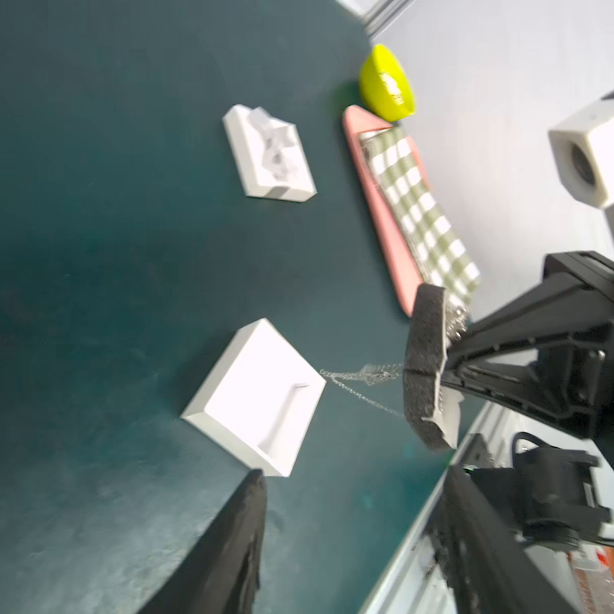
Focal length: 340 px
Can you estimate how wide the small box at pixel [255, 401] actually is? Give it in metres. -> 0.077 metres
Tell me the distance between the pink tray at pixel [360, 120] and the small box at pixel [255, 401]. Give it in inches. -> 16.4 inches
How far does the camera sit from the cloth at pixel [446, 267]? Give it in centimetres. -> 58.8 centimetres
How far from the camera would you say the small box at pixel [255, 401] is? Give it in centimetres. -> 24.2 centimetres
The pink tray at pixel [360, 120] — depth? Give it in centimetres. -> 50.8 centimetres
